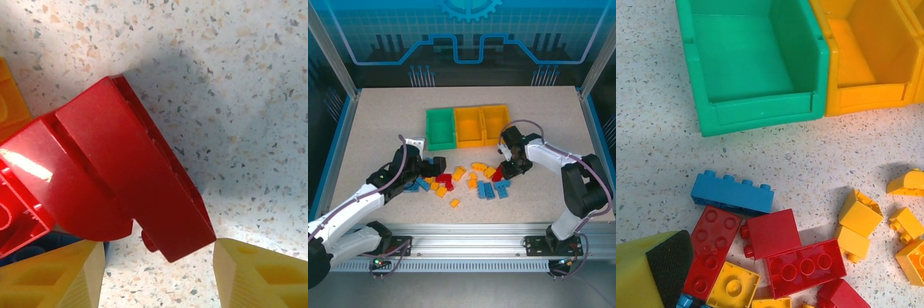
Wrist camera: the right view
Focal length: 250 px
Quick one: depth of the blue brick at (731, 193)? Tell me briefly. About 202 mm.
Do we move right or left to line up with the blue brick at (731, 193)? Tell me briefly. Left, I think.
